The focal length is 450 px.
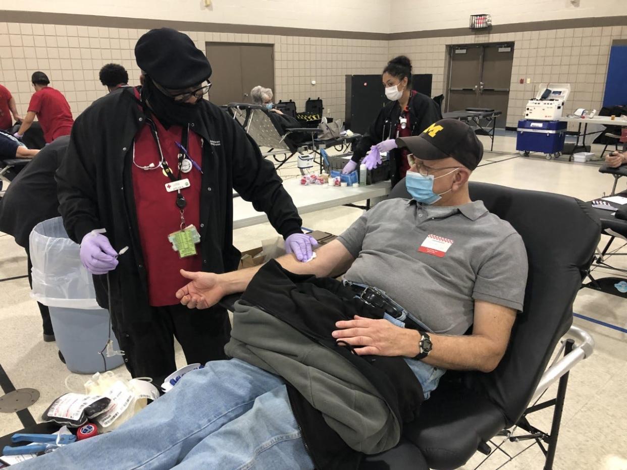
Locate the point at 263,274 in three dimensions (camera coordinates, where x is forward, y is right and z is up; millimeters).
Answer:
(1313, -145, -116)

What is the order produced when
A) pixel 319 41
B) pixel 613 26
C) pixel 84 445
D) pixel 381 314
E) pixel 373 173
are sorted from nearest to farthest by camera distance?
1. pixel 84 445
2. pixel 381 314
3. pixel 373 173
4. pixel 613 26
5. pixel 319 41

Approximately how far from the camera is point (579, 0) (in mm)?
8578

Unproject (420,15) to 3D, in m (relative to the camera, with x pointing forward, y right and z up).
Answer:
(10.75, 2.57, 5.26)

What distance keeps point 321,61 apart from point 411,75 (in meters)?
7.28

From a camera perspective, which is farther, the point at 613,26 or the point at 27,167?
the point at 613,26

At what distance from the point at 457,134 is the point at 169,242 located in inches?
40.4

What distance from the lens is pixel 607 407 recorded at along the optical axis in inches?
77.4

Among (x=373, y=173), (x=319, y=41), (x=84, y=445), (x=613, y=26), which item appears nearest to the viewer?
(x=84, y=445)

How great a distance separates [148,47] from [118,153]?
1.07ft

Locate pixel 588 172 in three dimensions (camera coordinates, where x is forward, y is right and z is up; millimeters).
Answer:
(6324, 3867, 877)

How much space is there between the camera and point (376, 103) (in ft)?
30.0

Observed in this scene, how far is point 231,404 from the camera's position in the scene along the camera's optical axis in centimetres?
110

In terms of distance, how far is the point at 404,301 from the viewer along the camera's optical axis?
1369mm

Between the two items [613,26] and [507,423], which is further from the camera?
[613,26]

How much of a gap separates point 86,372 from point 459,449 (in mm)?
1902

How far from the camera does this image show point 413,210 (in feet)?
5.21

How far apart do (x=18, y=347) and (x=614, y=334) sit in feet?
10.9

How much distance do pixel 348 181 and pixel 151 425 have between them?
7.89ft

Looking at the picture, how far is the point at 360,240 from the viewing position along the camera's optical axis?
1687 mm

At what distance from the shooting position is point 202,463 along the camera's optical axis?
0.93 m

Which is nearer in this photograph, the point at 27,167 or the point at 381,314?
the point at 381,314

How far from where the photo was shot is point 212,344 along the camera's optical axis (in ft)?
5.45
